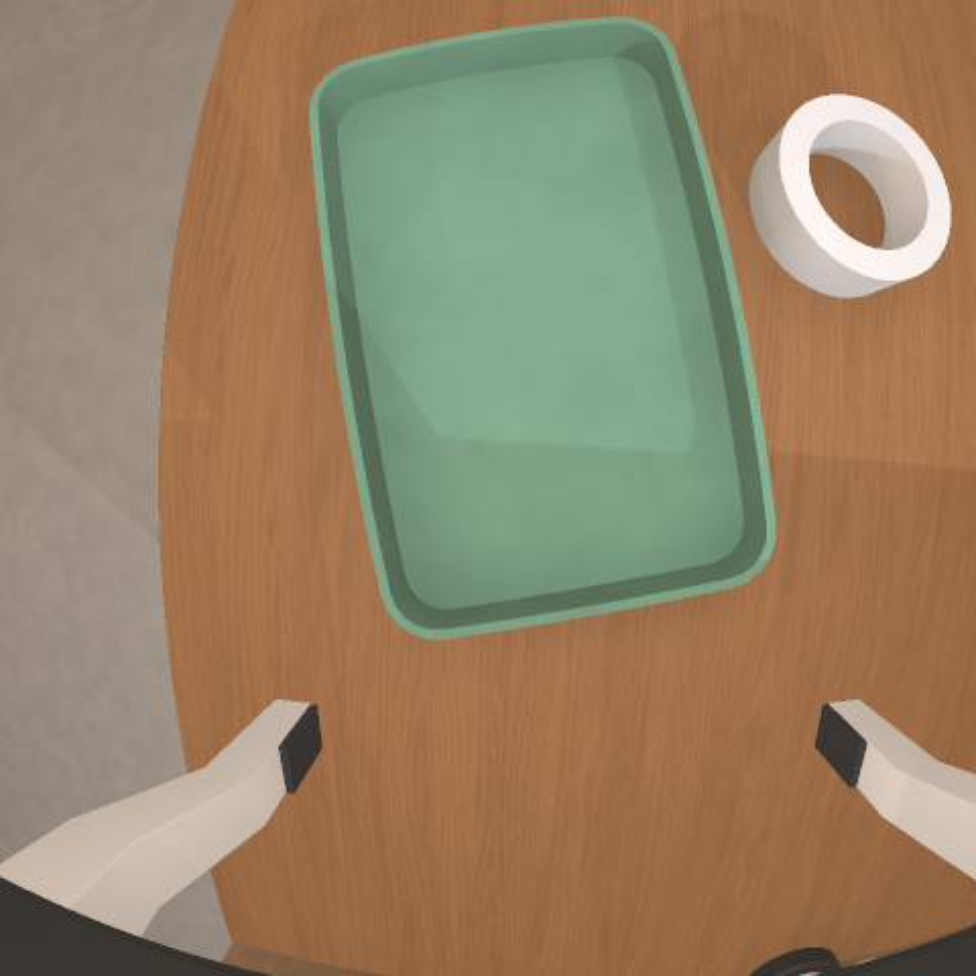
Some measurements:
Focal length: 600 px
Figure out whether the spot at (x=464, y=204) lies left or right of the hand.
left
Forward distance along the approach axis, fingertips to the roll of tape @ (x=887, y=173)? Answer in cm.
approx. 18.8 cm
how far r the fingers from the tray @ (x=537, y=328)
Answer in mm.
approx. 235 mm
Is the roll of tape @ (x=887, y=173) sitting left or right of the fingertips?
right
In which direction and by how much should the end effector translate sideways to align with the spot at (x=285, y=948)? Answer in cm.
20.8 cm left
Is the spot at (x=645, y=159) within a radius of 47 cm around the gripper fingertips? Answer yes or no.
yes
